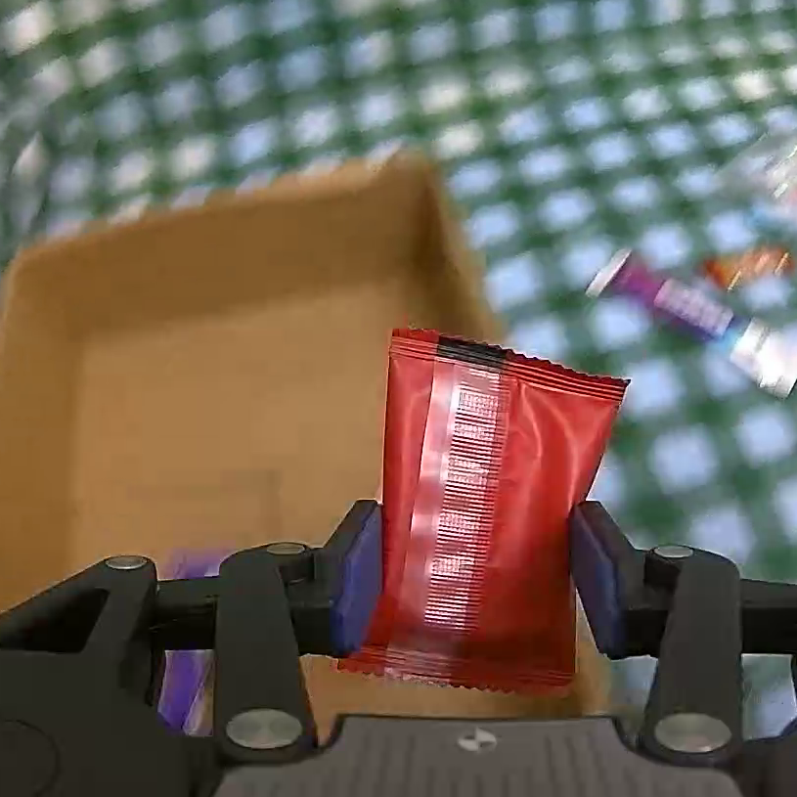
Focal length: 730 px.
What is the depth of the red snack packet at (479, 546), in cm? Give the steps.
Real size ≈ 7.6 cm
Endpoints: (458, 684), (510, 352)
Size in pixels = √((510 − 458)² + (684 − 352)²) = 336 px
Depth = focal length × real size ÷ size in pixels = 730 × 7.6 ÷ 336 = 16.5 cm
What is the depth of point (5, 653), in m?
0.062
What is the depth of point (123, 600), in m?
0.081
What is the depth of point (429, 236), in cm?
46.9
